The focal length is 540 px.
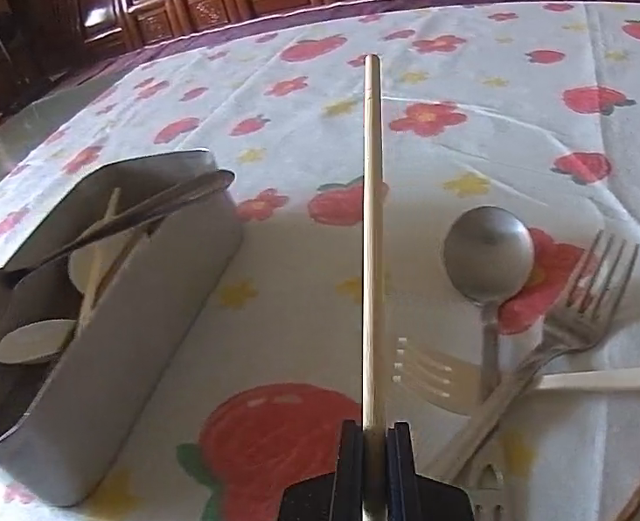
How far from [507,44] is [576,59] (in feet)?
0.26

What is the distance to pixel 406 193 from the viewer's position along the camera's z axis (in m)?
0.31

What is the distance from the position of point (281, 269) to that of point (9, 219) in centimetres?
38.4

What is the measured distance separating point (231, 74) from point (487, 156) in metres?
0.39

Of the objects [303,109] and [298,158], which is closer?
[298,158]

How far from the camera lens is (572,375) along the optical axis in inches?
7.38

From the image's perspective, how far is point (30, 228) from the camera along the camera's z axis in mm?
465

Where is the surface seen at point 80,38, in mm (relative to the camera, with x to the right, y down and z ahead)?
(-889, -821, 1721)

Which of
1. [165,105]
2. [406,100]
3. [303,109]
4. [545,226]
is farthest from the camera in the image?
[165,105]

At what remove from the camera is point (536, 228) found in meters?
0.26

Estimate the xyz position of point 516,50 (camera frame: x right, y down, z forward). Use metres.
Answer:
(0.174, -0.196, 0.445)

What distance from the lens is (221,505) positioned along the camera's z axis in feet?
0.63

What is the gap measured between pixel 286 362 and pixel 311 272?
0.06m

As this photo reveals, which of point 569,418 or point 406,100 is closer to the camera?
point 569,418

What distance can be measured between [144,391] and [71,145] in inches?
19.18

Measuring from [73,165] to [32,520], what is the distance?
0.43m

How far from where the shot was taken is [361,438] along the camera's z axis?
0.11 metres

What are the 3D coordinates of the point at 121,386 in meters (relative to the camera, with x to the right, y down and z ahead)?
(-0.092, 0.056, 0.231)

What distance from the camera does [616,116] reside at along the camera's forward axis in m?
0.32

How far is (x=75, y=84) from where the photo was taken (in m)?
1.53

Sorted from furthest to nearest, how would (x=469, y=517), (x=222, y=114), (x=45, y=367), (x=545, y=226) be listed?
1. (x=222, y=114)
2. (x=45, y=367)
3. (x=545, y=226)
4. (x=469, y=517)

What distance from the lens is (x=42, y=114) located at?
86.5 centimetres

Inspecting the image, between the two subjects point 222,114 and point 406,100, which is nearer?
point 406,100
